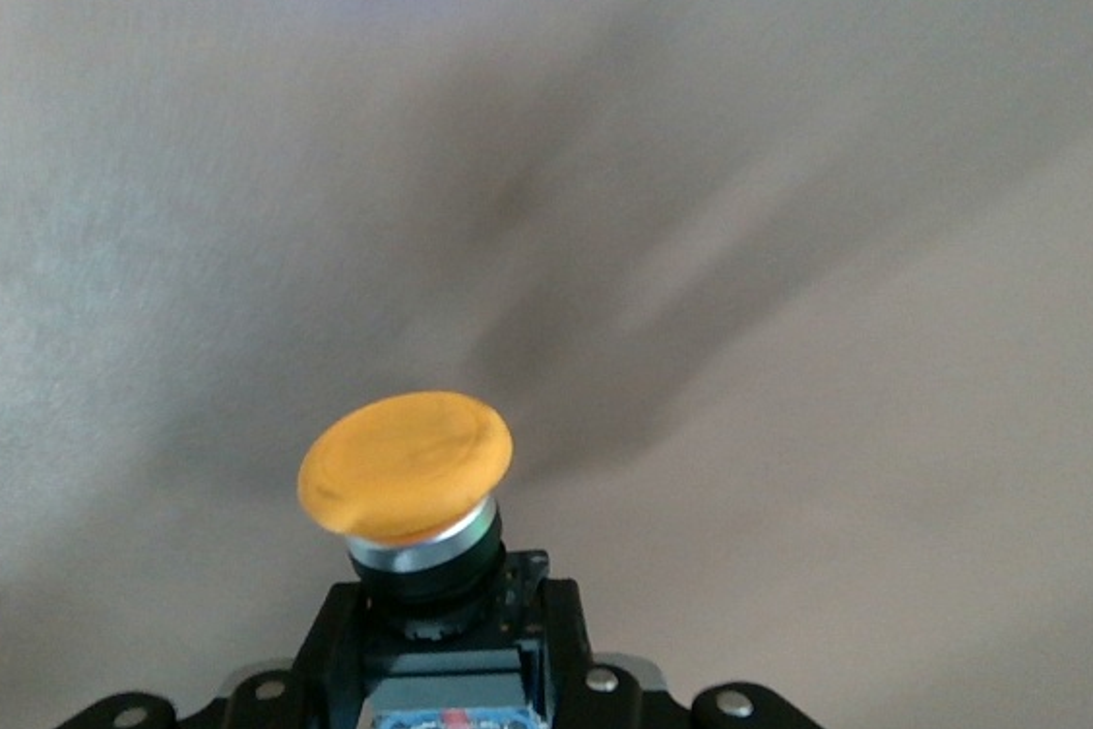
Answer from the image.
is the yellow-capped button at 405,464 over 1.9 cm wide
yes
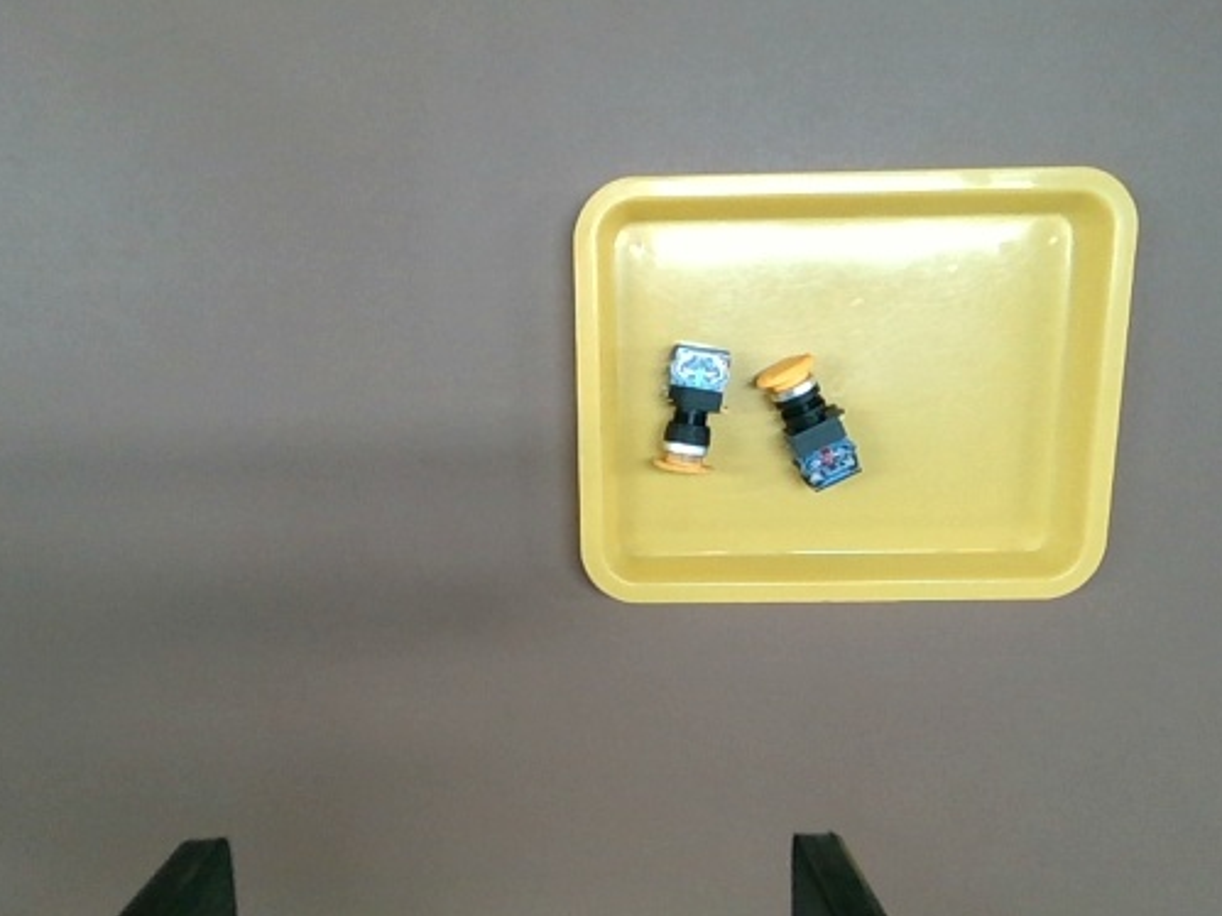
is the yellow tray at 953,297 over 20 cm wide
yes
